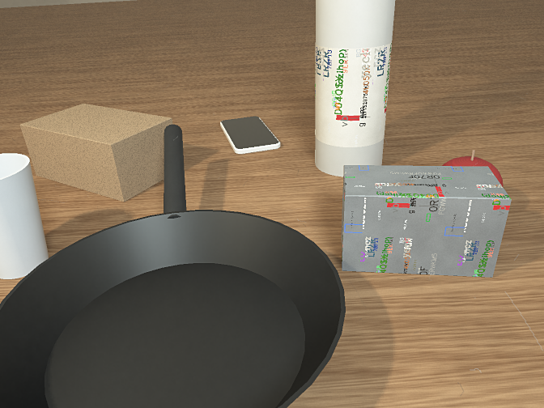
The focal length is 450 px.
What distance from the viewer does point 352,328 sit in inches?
13.36

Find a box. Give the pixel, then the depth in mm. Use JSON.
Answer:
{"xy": [99, 149], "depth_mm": 512}

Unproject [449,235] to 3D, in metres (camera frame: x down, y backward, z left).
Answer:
(0.026, -0.369, -0.145)

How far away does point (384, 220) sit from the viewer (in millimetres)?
370

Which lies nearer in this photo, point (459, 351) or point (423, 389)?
point (423, 389)

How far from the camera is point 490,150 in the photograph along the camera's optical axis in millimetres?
618

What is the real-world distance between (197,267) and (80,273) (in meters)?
0.099

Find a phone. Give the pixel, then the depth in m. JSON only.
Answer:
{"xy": [248, 135], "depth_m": 0.690}

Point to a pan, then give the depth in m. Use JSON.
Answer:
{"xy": [167, 314], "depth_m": 0.355}

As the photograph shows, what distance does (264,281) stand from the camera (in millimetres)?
386

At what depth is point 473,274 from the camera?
1.260 feet

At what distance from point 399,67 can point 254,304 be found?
2.883 ft

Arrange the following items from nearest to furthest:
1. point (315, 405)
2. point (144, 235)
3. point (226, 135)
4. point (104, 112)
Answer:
point (315, 405)
point (144, 235)
point (104, 112)
point (226, 135)

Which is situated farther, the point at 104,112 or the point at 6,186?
the point at 104,112

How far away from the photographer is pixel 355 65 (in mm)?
499

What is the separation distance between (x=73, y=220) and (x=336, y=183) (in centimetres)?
30.9

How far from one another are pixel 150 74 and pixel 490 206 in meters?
0.977

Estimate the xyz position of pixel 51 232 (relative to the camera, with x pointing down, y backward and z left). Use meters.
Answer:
(0.031, -0.479, 0.237)

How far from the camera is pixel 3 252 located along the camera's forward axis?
39.2 cm

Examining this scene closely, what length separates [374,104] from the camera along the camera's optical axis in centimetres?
52.6
